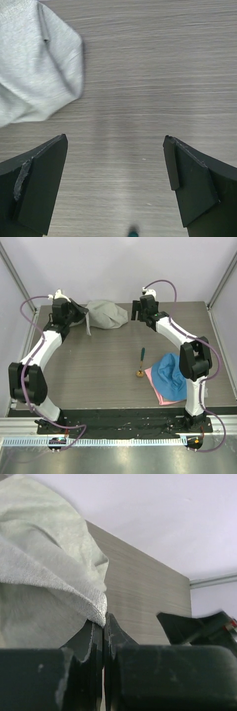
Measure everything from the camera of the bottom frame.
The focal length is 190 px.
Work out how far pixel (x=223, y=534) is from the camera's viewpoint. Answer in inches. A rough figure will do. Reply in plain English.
Relative to the camera, pixel (x=223, y=534) sits at a depth of 21 in.

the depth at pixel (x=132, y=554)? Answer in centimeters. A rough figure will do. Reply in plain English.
The estimated depth of pixel (x=132, y=554) from the camera is 60 cm.

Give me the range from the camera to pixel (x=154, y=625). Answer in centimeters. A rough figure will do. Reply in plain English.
The z-distance from the camera to pixel (x=154, y=625) is 62 cm.

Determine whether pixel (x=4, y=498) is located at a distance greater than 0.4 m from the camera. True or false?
False

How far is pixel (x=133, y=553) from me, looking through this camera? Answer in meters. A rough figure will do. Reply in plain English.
From the viewpoint of this photo, pixel (x=133, y=553) is 0.61 m away.

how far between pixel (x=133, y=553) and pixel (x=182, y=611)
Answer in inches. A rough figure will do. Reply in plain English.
The distance of pixel (x=133, y=553) from pixel (x=182, y=611) is about 13 in.

